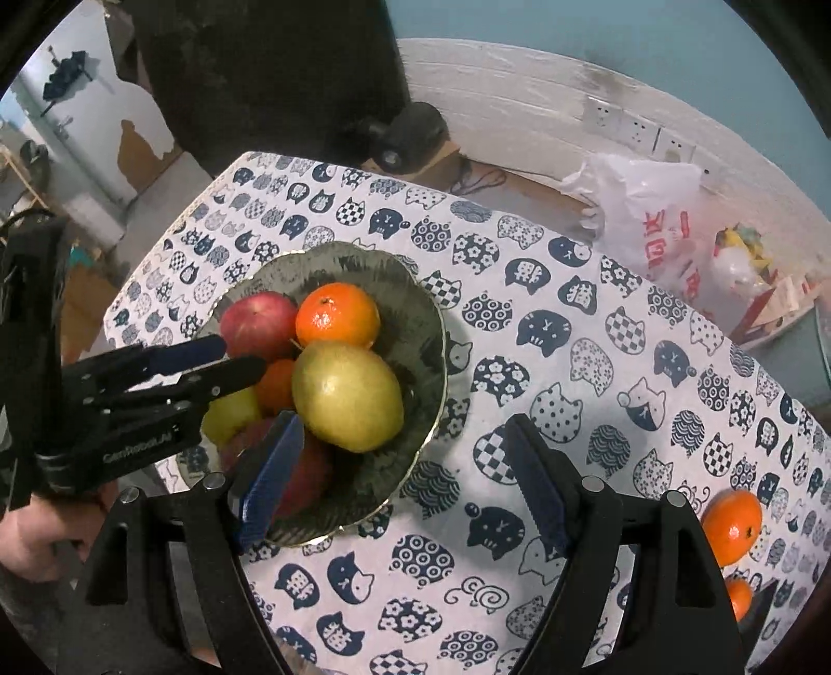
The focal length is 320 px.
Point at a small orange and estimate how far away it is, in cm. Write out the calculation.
Pixel: (342, 312)
Edges: (297, 313), (379, 316)
Size in pixels = sqrt((379 - 297)^2 + (316 - 313)^2) = 82 px
Physical size: about 6.4 cm
Depth = focal length * physical size / size in pixels = 320 * 6.4 / 82 = 25.0 cm
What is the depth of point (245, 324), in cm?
23.4
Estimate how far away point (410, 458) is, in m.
0.173
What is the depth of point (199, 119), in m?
0.503
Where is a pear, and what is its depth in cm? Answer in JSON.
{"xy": [344, 390], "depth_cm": 18.2}
